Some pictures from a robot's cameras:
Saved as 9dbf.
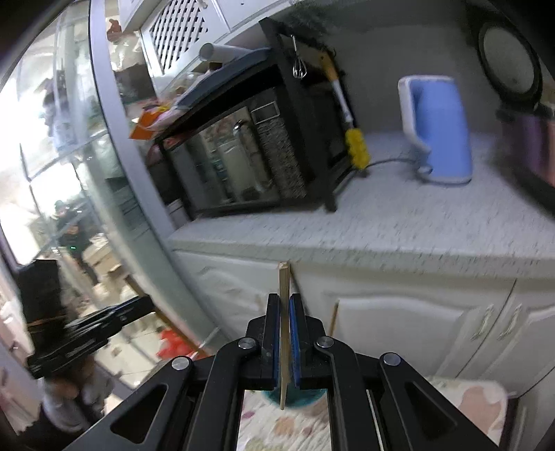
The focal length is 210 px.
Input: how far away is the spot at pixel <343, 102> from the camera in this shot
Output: ~42.9 cm.
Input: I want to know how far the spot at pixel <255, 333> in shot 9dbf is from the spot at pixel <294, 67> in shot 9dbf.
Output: ~39.8 cm.
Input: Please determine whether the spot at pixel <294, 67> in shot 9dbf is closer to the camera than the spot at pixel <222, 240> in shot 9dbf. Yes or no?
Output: Yes.
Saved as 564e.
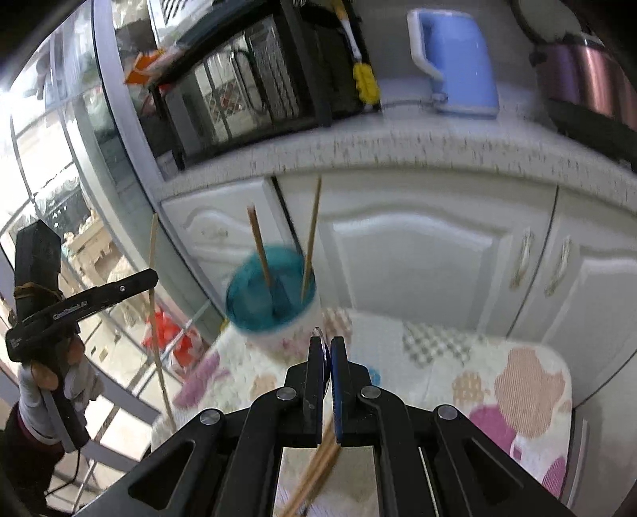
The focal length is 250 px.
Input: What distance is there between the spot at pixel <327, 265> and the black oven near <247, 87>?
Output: ~40.7 cm.
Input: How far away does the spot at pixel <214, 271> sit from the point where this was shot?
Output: ~73.9 cm.
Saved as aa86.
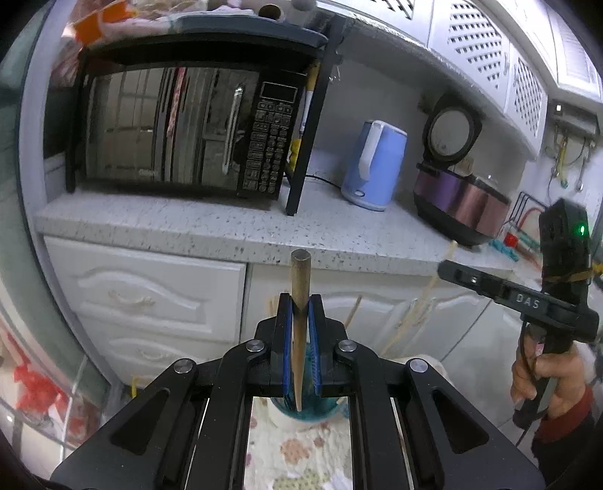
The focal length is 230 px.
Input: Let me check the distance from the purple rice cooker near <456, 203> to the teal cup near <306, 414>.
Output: ~62.6 cm.
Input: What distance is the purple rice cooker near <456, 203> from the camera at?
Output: ~53.8 cm.
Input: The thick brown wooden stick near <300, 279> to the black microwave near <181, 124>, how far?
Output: ~36.8 cm.
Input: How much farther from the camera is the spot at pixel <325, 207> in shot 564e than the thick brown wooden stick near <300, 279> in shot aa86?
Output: 28.4 cm.
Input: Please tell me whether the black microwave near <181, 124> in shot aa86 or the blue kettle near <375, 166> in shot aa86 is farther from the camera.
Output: The blue kettle.
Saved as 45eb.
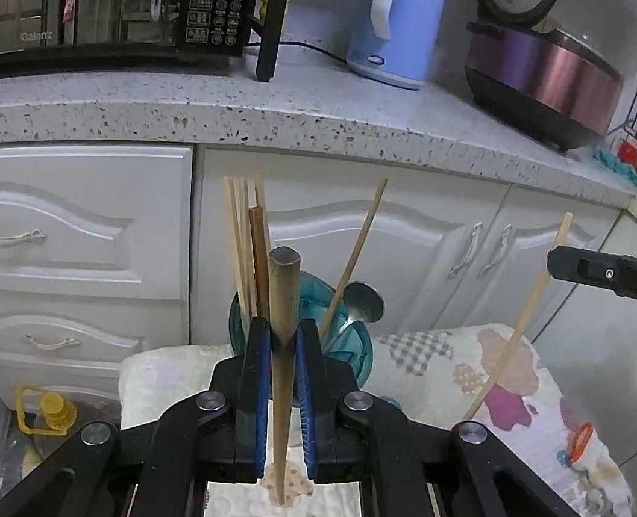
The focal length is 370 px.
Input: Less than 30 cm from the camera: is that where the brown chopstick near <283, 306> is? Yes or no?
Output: Yes.
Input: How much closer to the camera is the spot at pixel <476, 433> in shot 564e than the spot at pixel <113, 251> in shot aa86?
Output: 25.0 cm.
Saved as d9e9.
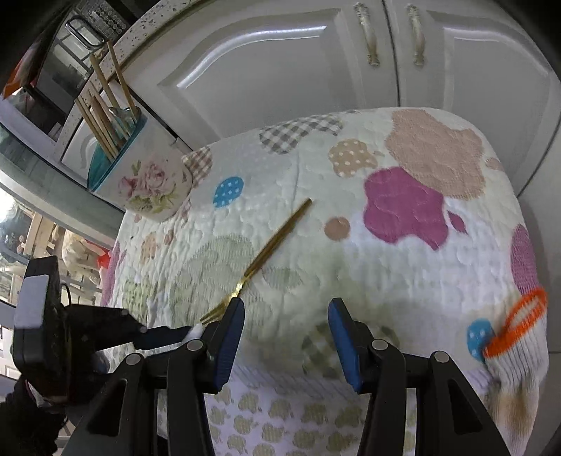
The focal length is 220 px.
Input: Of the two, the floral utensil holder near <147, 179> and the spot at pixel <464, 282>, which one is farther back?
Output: The floral utensil holder near <147, 179>.
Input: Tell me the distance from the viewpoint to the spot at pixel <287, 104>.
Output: ~30.7 cm.
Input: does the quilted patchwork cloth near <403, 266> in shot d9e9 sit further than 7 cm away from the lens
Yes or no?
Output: Yes.
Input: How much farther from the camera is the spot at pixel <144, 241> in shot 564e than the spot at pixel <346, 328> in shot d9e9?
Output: 54.1 cm.
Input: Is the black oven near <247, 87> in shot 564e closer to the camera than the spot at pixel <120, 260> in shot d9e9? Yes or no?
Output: No.
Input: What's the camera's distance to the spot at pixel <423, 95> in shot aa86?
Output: ~65.4 cm.
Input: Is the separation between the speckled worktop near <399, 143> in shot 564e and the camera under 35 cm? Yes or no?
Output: Yes.
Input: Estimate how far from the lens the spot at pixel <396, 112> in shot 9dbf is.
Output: ~48.1 cm.
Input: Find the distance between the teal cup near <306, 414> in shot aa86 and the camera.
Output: ~25.4 cm.
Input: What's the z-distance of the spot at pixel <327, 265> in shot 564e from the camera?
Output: ~48.8 cm.
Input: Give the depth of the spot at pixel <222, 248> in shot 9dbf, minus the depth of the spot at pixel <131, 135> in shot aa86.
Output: 17.5 cm.
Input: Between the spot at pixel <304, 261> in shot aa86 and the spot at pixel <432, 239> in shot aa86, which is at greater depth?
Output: The spot at pixel <432, 239> in shot aa86.
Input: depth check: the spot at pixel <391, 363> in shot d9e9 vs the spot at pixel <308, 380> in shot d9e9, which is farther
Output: The spot at pixel <308, 380> in shot d9e9.
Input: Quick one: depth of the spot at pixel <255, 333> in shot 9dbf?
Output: ~9.2 cm.
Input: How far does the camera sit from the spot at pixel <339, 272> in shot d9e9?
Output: ~15.7 cm.
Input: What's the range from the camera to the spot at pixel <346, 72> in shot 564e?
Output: ~41.9 cm.
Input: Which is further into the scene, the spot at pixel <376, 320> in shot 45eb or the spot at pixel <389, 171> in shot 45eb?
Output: The spot at pixel <389, 171> in shot 45eb.
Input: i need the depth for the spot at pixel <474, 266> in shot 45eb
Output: ~59.2 cm.
